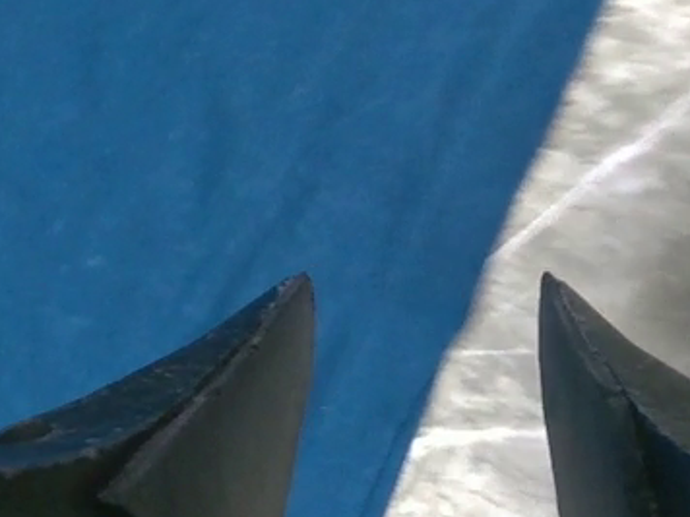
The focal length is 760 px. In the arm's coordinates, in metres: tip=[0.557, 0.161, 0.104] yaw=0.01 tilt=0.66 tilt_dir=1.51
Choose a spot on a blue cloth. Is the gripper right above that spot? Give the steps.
Blue cloth: pixel (194, 22)
Where the gripper would land: (421, 201)
Gap right in the image ≈ -0.063 m
Gap up in the image ≈ 0.054 m
Image right, in the arm's axes = (cos(yaw), sin(yaw)) = (cos(0.01), sin(0.01)) = (1.000, 0.010)
Image up, in the arm's axes = (-sin(yaw), cos(yaw)) = (-0.010, 1.000)
Move = gap right · image right + gap up · image up = -0.063 · (1.000, 0.010) + 0.054 · (-0.010, 1.000) = (-0.064, 0.053) m
Goal = tip + move = (0.557, 0.161) + (-0.064, 0.053) = (0.493, 0.214) m
Length of the move = √((-0.064)² + 0.053²) = 0.083 m
Lined up (within 0.02 m)? 0.083 ≥ 0.02, so no
